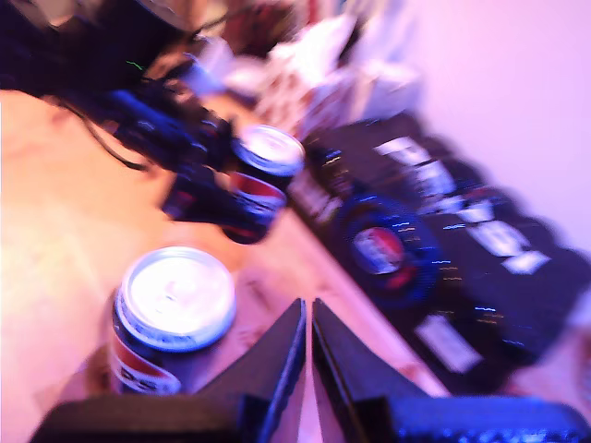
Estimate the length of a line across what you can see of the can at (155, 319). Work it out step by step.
Physical size ≈ 5.9 cm
Endpoints: (112, 317), (231, 323)
Apparent size = √((231 − 112)² + (323 − 317)²) = 119 px
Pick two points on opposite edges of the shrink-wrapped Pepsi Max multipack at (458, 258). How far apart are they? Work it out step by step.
Physical size ≈ 37.1 cm
Endpoints: (343, 126), (542, 354)
Apparent size = √((542 − 343)² + (354 − 126)²) = 303 px
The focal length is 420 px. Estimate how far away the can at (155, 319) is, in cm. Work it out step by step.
Depth = focal length × physical size / apparent size = 420 × 5.9 / 119 = 20.8 cm
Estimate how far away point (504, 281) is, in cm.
47.2
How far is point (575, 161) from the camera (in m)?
0.569
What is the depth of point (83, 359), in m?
0.398
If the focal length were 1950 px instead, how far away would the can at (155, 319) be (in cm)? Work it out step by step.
Depth = focal length × physical size / apparent size = 1950 × 5.9 / 119 = 96.7 cm
